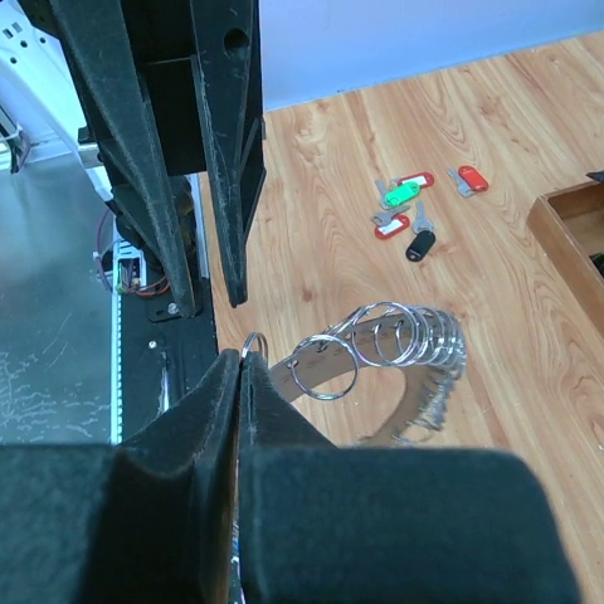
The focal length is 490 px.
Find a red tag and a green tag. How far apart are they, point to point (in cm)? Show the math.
Red tag: pixel (469, 173), depth ≈ 64.0 cm
Green tag: pixel (402, 194), depth ≈ 63.9 cm
Gap in the image plane ≈ 9.5 cm
Depth gap = 64.0 − 63.9 = 0.1 cm
Distance = √(gap in the image plane² + depth gap²) = √(9.5² + 0.1²) = 9.5 cm
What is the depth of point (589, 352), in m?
0.502
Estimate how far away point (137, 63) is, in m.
0.171
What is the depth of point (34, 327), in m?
0.632
